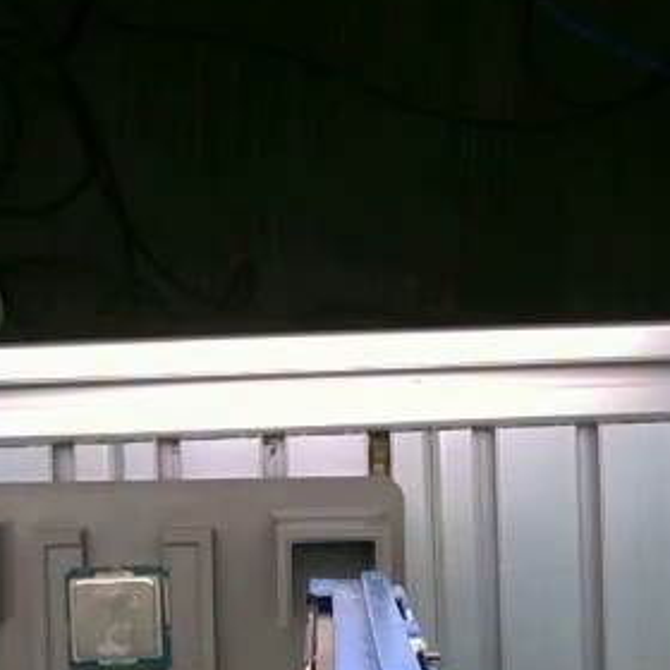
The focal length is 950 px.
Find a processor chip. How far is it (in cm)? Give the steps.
Location: (116, 606)
Opposite edges: (116, 571), (119, 669)
Span in the image = √((119 - 116)² + (669 - 571)²) = 98 px
True span ≈ 3.6 cm
Depth = focal length · true span / span in the image = 950 · 3.6 / 98 = 34.9 cm
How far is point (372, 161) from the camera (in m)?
1.20
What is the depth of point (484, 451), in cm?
36.4
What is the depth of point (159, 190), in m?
1.19
